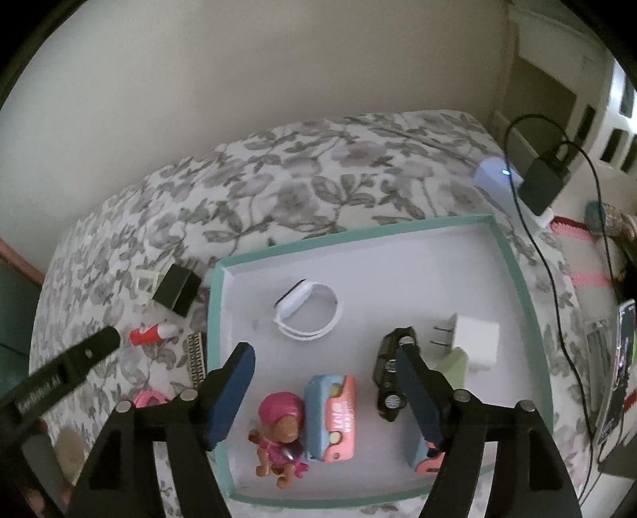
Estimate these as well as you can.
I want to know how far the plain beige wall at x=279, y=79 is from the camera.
roughly 32.4 cm

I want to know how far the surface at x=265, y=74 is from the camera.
roughly 31.0 cm

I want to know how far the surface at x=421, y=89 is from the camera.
roughly 33.4 cm

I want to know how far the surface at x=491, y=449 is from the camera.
roughly 14.0 cm

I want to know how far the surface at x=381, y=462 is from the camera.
roughly 15.9 cm

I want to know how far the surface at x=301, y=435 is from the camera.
roughly 15.7 cm

